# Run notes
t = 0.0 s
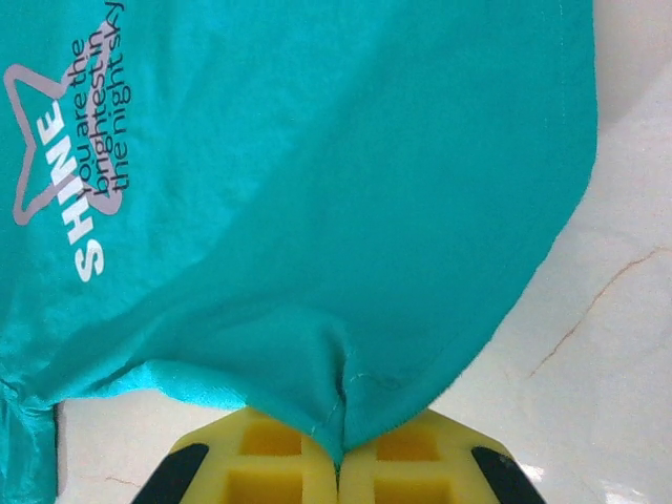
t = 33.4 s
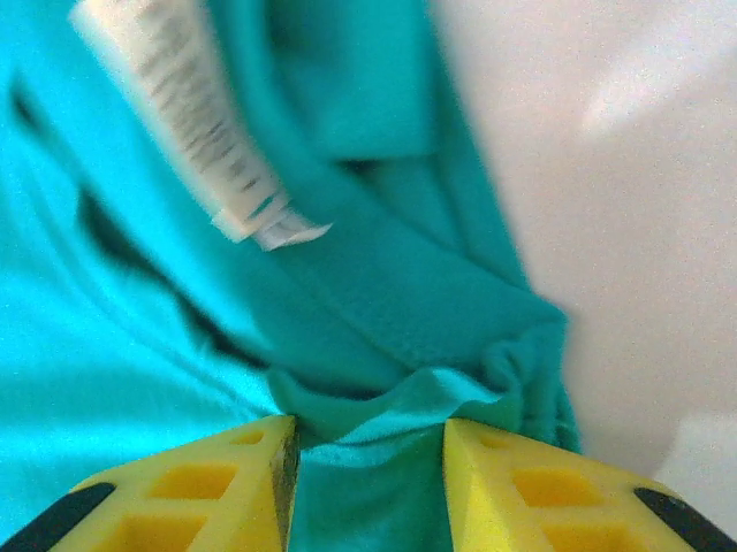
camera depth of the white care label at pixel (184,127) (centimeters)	9.0
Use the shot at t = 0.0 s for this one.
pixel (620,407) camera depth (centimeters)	16.7
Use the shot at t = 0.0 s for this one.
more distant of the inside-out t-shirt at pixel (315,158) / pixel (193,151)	pixel (193,151)
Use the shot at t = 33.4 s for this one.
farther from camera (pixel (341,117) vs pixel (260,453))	pixel (341,117)
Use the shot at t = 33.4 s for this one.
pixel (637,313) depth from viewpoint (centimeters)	7.9
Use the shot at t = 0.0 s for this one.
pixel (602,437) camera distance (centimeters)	17.0
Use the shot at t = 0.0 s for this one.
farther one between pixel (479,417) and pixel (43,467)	pixel (43,467)
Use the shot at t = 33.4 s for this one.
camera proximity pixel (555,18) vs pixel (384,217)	pixel (555,18)
